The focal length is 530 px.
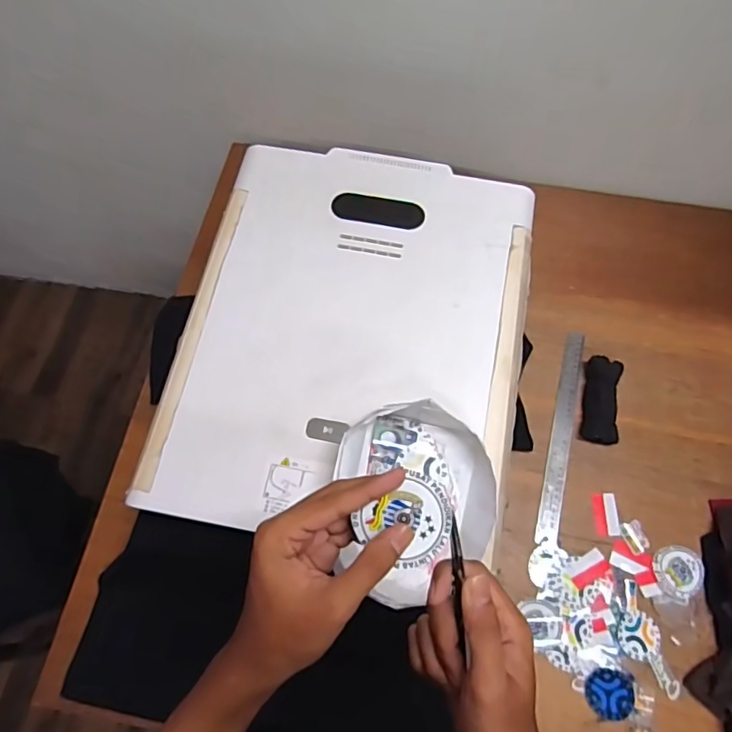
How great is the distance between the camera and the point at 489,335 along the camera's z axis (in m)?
0.636

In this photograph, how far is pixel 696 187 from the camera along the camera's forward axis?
908mm

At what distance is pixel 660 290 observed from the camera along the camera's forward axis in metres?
0.837

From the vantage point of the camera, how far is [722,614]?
2.183ft

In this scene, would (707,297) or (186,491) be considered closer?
(186,491)

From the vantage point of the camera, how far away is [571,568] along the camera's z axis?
27.35 inches

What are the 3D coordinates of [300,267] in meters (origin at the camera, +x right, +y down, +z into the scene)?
(-0.082, -0.125, 0.672)

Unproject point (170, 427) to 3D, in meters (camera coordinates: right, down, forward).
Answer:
(-0.223, 0.070, 0.602)

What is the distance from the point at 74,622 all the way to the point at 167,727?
0.429 meters

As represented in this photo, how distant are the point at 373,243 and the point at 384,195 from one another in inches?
2.93

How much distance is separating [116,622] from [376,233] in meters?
0.582

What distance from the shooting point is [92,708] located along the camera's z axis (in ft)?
2.110

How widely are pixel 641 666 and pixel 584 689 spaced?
78mm

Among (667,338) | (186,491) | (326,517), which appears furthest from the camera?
(667,338)

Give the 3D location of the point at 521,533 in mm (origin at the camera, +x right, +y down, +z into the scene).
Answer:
(211, 227, 720)

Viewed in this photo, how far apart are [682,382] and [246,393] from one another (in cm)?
63.5

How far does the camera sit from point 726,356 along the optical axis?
800 mm

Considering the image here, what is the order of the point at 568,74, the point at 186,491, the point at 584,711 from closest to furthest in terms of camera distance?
the point at 186,491 < the point at 584,711 < the point at 568,74

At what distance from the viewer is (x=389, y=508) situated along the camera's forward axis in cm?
34.8

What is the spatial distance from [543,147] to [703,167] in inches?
10.51

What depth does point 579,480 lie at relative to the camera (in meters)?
0.749

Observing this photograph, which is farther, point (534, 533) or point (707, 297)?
point (707, 297)

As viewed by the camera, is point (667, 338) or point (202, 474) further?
point (667, 338)
